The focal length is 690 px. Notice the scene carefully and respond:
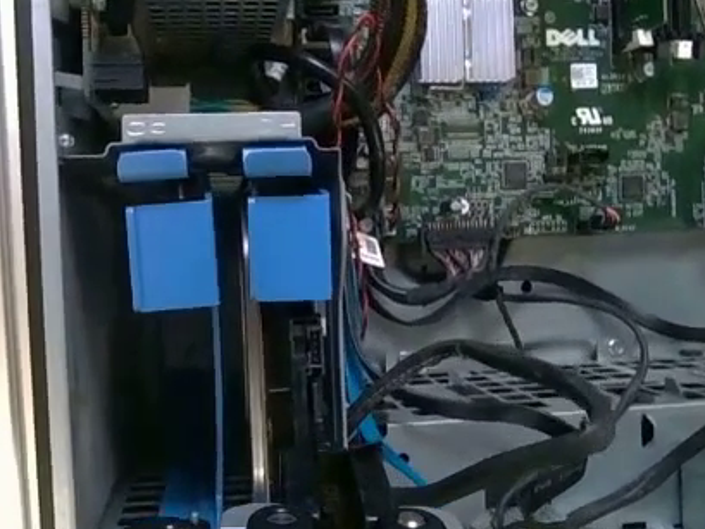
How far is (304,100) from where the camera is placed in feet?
0.860

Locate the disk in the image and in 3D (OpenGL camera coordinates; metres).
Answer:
(280, 397), at (-0.019, -0.034, -0.175)

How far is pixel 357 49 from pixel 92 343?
0.142m

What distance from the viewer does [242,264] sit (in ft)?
0.583

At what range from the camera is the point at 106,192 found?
0.179 meters

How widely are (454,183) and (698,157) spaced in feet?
0.412

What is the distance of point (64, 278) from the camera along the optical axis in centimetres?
15.0

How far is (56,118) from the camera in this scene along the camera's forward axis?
151 mm

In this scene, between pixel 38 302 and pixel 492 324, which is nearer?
pixel 38 302

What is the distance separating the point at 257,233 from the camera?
16.8 cm

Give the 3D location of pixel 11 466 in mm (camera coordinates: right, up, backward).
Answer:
(-155, -92, -294)

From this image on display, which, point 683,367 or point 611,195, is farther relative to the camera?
point 611,195

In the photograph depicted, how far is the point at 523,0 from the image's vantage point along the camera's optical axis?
12.86 inches

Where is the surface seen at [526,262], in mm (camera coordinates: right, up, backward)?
(83, 1, -341)

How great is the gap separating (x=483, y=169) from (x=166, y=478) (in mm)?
194

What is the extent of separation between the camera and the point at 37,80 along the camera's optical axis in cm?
14.6

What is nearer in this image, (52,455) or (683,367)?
(52,455)
